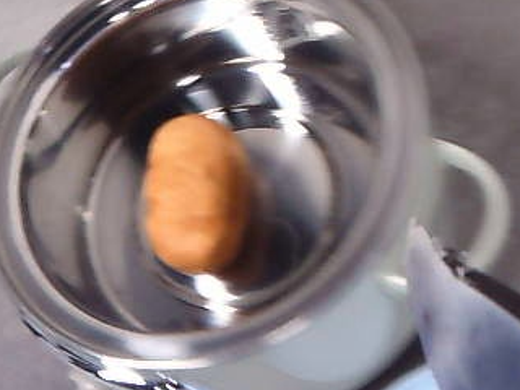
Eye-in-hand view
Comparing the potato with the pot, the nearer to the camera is the pot.
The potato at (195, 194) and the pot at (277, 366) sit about 9.7 centimetres from each other.
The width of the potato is 6.3 centimetres.
